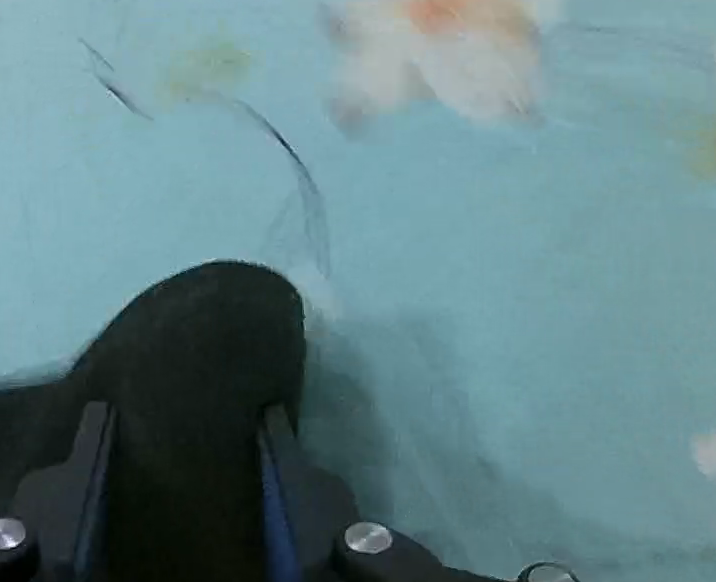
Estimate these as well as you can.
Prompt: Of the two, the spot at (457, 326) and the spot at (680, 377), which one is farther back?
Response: the spot at (457, 326)

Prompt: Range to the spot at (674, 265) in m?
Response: 0.139 metres

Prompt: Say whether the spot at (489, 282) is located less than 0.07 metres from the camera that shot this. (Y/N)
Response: N

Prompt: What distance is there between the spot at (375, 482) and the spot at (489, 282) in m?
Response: 0.057 metres

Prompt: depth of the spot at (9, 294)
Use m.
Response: 0.222 metres

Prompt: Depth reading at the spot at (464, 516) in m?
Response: 0.135 metres

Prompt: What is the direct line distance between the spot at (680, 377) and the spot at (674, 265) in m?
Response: 0.027 metres

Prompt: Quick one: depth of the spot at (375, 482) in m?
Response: 0.146 metres

